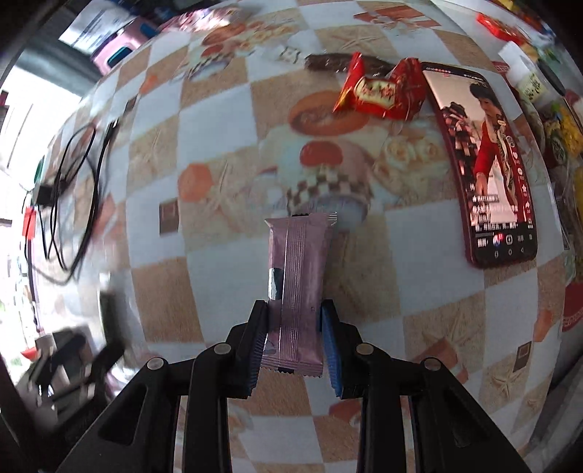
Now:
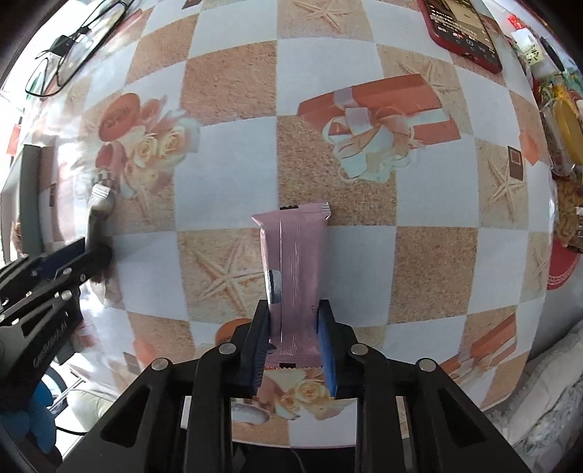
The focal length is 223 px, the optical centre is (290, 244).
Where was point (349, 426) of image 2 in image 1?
out of view
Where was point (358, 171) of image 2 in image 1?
hidden
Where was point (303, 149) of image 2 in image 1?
hidden
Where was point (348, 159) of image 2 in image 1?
hidden
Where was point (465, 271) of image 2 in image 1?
hidden
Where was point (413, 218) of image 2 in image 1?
hidden
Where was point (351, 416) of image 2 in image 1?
out of view
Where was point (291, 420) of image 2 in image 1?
out of view
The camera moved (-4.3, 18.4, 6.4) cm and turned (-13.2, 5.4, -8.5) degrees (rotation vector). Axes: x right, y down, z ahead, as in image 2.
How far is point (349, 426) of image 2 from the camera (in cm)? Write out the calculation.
Same point in image 1: out of view, so can't triangulate
Estimated depth ≈ 28.2 cm
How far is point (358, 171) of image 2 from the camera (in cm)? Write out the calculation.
Same point in image 1: hidden, so can't triangulate
Estimated depth ≈ 23.2 cm
